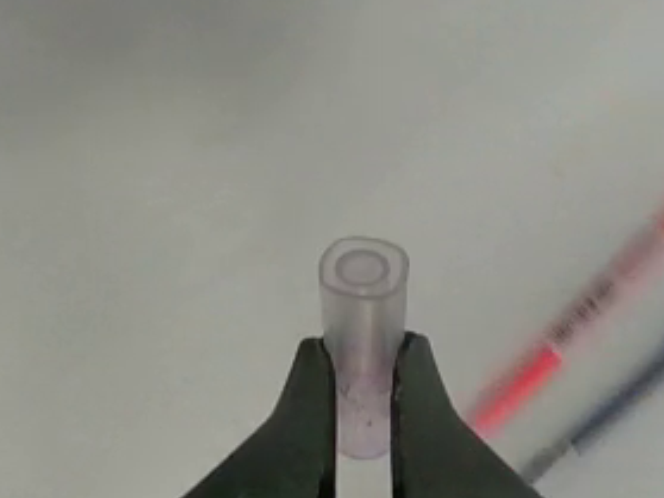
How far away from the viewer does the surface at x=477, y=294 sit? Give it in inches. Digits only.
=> 10.0
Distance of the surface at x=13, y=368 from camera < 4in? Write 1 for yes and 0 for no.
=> 0
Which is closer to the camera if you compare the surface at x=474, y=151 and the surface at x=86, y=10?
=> surface at x=86, y=10
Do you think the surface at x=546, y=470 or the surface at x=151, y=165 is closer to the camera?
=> surface at x=151, y=165
